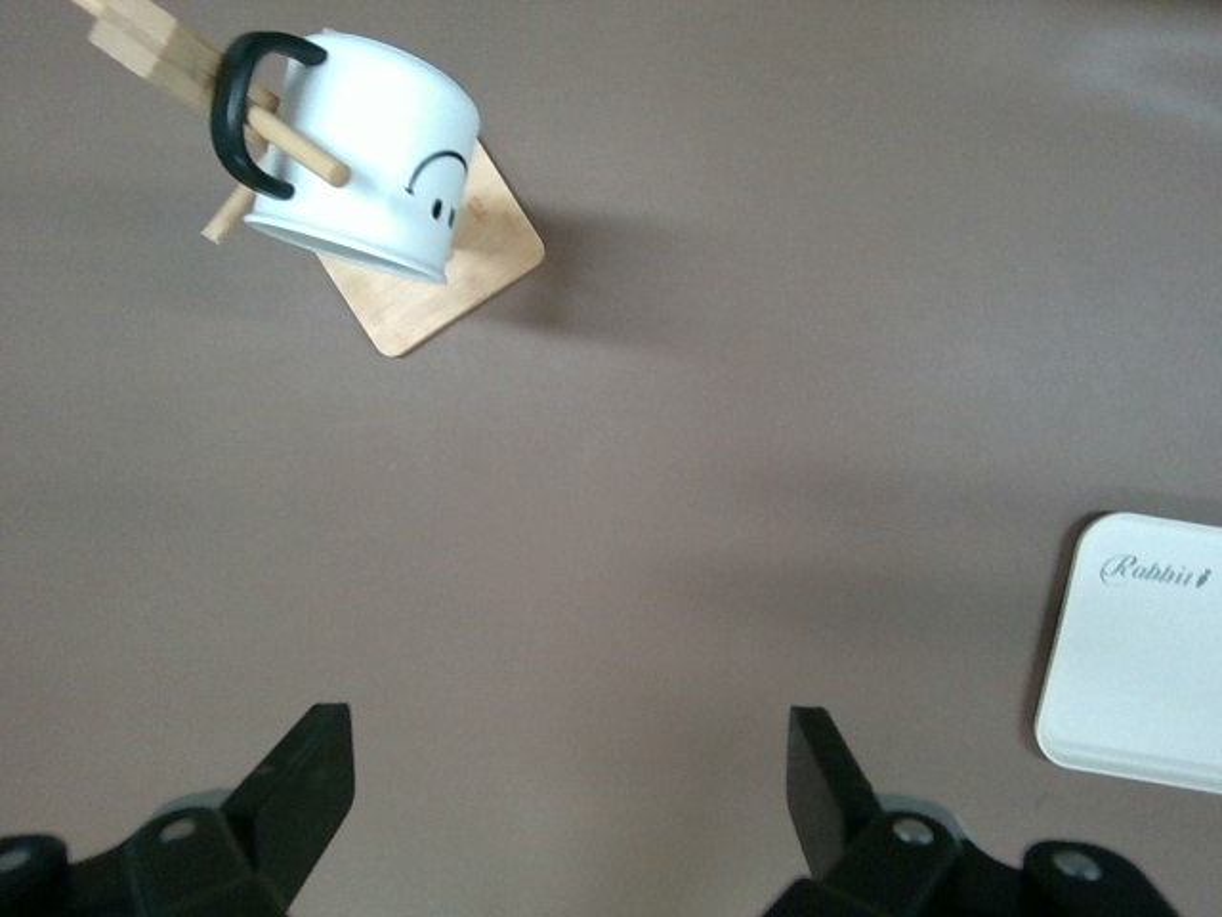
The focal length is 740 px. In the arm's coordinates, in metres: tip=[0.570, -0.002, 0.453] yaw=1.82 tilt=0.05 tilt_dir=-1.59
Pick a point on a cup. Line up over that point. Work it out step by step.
Cup: at (367, 100)
Spot straight below the gripper: (630, 499)
Gap right in the image ≈ -0.098 m
Gap up in the image ≈ 0.208 m
Image right, in the arm's axes = (cos(yaw), sin(yaw)) = (cos(1.82), sin(1.82)) = (-0.247, 0.969)
Image up, in the arm's axes = (-sin(yaw), cos(yaw)) = (-0.969, -0.247)
Move = gap right * image right + gap up * image up = -0.098 * (-0.247, 0.969) + 0.208 * (-0.969, -0.247) = (-0.177, -0.146) m
Goal = tip + move = (0.570, -0.002) + (-0.177, -0.146) = (0.393, -0.148) m
Length of the move = sqrt((-0.177)^2 + (-0.146)^2) = 0.229 m
Lined up before the move (within 0.02 m)? 0.229 >= 0.02, so no
